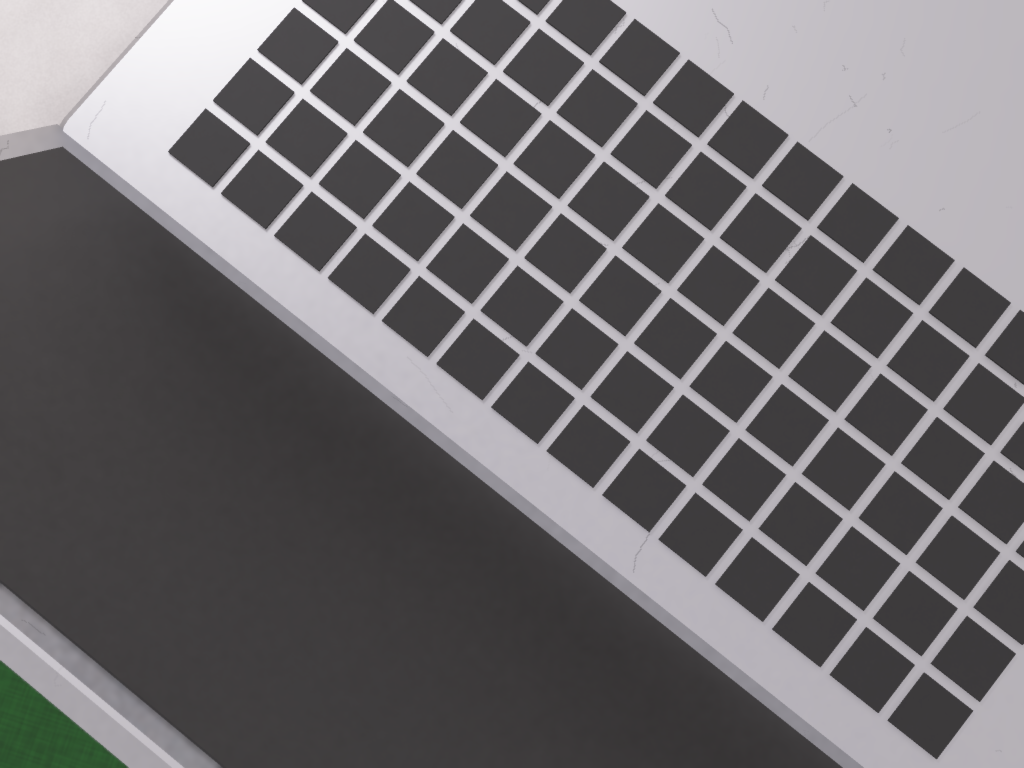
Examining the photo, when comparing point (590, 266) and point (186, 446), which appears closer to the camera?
point (186, 446)

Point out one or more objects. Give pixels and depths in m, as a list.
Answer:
- laptop [524, 387]: 0.587 m

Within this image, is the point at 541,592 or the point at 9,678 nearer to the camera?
the point at 541,592

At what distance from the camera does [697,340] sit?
0.590 meters

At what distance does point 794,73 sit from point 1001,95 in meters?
0.058

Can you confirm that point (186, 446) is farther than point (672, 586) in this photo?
No

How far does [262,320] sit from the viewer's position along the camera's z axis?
0.576m

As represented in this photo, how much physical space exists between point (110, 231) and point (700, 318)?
159 mm

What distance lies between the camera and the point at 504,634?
512 mm

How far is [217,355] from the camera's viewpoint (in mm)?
544

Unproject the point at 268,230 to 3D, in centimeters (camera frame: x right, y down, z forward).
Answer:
(-6.7, -4.2, 59.6)

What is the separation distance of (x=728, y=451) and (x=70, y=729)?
839mm

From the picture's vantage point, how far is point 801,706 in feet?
1.875

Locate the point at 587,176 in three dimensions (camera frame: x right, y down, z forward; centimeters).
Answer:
(2.1, -5.7, 60.0)

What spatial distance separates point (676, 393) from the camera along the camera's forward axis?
0.588 meters

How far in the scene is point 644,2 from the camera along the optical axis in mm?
611

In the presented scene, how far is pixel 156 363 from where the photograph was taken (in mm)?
521

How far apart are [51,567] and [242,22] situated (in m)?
0.228
